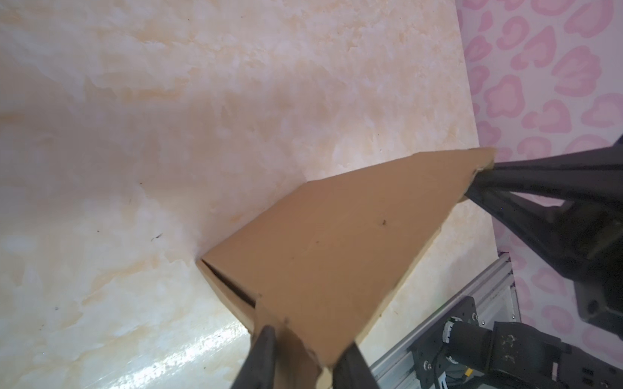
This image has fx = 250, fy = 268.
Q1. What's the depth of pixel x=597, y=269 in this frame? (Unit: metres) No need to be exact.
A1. The camera is 0.14 m from pixel x=597, y=269.

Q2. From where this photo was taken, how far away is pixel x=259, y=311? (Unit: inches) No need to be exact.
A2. About 4 in from the camera.

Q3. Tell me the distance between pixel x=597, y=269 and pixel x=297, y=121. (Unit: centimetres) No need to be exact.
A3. Somewhere around 28 cm.

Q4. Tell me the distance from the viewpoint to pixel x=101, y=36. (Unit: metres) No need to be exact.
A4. About 0.21 m.

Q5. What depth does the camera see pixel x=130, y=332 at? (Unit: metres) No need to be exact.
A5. 0.20 m or so.

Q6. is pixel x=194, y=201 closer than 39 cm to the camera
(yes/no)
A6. yes

